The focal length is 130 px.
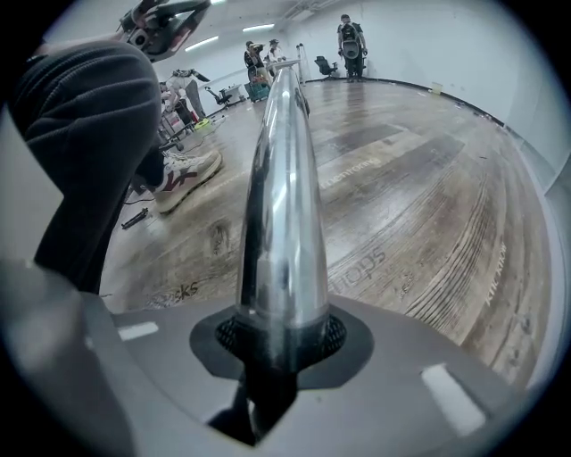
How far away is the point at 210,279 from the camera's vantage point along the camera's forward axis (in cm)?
20.2

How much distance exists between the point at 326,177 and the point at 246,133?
1.957ft

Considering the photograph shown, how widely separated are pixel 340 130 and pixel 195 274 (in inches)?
22.59

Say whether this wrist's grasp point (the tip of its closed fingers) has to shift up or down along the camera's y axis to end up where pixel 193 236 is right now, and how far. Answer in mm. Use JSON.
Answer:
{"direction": "up", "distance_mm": 30}

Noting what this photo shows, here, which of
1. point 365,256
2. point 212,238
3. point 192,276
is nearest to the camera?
point 365,256

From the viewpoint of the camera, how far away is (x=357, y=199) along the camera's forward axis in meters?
0.215

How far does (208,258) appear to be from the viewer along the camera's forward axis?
227mm

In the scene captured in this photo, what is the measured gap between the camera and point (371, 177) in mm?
237

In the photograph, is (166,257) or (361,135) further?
(361,135)

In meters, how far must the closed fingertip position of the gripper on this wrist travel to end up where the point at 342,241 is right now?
0.119

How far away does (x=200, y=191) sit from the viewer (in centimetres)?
37.6

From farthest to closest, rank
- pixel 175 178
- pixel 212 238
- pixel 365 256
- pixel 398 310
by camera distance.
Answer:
pixel 175 178, pixel 212 238, pixel 365 256, pixel 398 310

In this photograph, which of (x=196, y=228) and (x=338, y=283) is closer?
(x=338, y=283)

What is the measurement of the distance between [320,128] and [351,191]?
0.374 meters

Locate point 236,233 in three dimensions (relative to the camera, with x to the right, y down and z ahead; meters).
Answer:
(-0.088, 0.014, 0.243)

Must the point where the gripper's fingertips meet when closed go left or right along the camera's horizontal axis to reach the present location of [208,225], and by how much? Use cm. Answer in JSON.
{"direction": "left", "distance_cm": 16.0}

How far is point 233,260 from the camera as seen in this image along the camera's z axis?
0.213 m

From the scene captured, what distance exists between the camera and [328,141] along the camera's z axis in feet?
1.180

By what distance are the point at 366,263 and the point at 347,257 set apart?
0.083 ft

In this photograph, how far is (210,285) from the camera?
196mm

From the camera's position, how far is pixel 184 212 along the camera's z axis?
0.336 meters

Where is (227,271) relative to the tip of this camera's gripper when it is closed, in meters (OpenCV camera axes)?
(-0.084, 0.021, 0.096)

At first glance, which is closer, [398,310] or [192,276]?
[398,310]

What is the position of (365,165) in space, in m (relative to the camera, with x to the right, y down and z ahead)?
(0.179, -0.134, 0.261)

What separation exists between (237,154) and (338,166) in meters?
0.373

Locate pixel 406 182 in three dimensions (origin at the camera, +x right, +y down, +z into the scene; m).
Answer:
(0.239, -0.085, 0.208)

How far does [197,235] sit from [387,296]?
34.8 cm
